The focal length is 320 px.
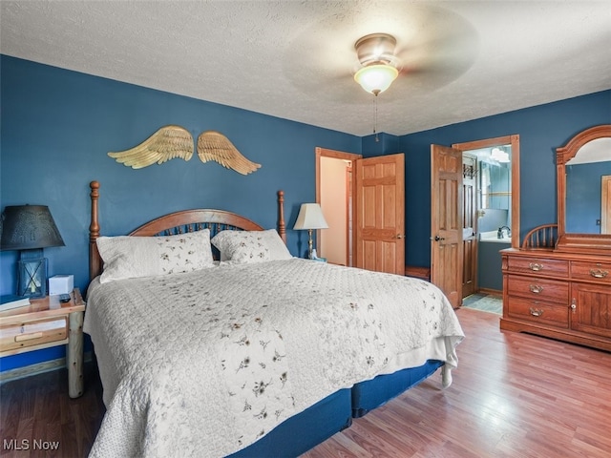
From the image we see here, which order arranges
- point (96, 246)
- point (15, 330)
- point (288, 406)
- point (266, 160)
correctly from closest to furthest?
point (288, 406), point (15, 330), point (96, 246), point (266, 160)

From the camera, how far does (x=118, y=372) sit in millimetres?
1229

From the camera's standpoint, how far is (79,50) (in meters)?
2.32

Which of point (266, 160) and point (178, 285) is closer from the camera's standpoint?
point (178, 285)

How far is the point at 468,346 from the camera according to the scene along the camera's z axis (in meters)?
3.03

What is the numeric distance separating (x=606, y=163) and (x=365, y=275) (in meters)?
2.78

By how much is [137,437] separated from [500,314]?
4207 mm

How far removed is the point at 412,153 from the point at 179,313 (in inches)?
164

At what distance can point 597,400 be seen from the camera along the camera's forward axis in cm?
214

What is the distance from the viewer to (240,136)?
3666 mm

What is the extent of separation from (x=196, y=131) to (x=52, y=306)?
202 centimetres

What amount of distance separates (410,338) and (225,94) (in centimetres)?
276

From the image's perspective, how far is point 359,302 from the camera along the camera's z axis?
1.85 m

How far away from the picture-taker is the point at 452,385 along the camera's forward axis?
235cm

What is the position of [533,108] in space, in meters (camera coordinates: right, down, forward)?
(2.55, -1.35, 3.60)

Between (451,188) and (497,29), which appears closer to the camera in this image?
(497,29)

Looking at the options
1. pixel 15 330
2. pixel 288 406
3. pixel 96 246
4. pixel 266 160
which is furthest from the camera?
pixel 266 160

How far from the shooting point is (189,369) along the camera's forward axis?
3.87 feet

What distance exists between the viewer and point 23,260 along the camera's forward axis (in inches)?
92.0

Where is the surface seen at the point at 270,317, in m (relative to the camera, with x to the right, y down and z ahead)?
(-0.17, 0.43, 1.55)

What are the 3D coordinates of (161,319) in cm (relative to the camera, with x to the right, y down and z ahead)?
(-68, 43, 152)

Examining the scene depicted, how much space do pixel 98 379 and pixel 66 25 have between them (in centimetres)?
251

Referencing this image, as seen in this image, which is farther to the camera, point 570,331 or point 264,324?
point 570,331
